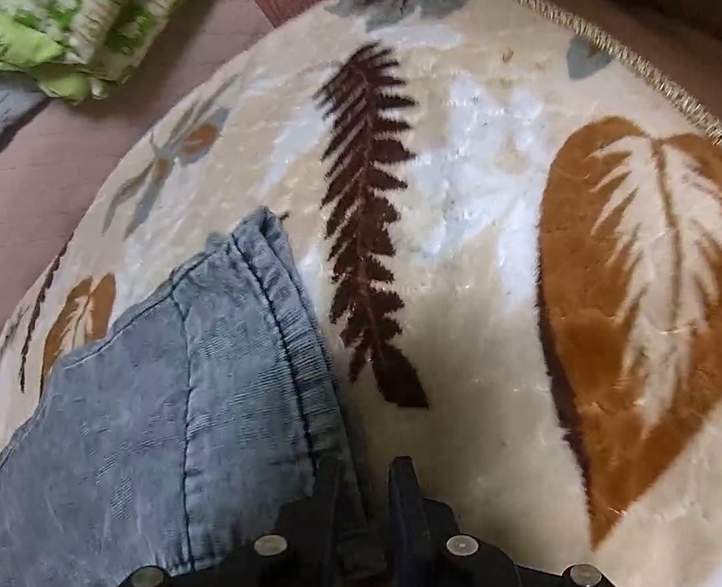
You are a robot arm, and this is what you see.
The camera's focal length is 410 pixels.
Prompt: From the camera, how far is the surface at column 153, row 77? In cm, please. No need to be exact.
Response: around 33 centimetres

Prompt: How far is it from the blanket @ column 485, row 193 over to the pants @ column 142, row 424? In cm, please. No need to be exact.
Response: around 18 centimetres

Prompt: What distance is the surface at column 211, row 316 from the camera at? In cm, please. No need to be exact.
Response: around 18 centimetres

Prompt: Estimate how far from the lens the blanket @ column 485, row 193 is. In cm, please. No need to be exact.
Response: around 16 centimetres

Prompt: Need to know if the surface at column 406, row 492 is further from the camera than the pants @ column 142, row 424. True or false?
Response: false

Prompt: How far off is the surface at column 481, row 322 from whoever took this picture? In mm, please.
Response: around 137 millimetres

